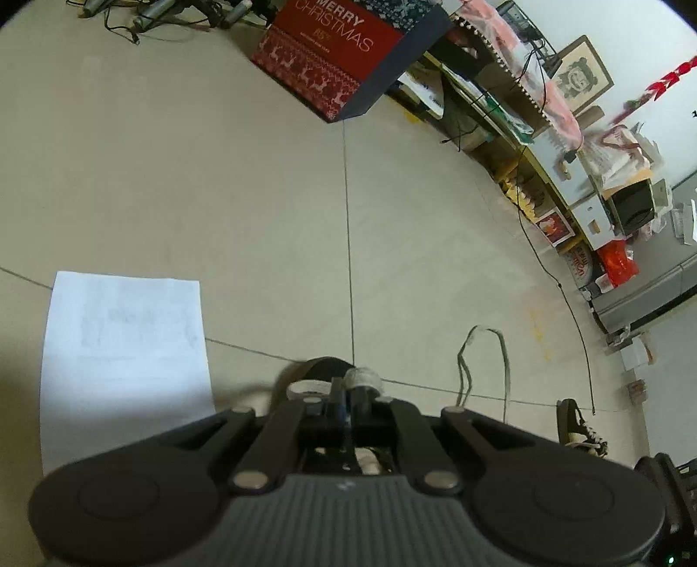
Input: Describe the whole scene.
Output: The camera looks down past a dark gripper at a mostly clear, pale tiled floor, with a sheet of paper on the left and a loop of strap or cord to the right of the gripper. A red and dark Christmas box stands near the top, beside a long, cluttered table with a framed picture of a bear-like face behind it. A black cable trails across the floor on the right, near a black and white shoe.
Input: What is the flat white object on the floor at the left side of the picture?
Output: A sheet of paper
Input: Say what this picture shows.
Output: A dark gripper reaches over a pale tiled floor in a cluttered room, with a white sheet lying on the left and a festive box at the top.
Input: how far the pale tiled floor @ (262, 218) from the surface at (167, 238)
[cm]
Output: 10.9
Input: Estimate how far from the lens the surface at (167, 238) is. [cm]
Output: 25.4
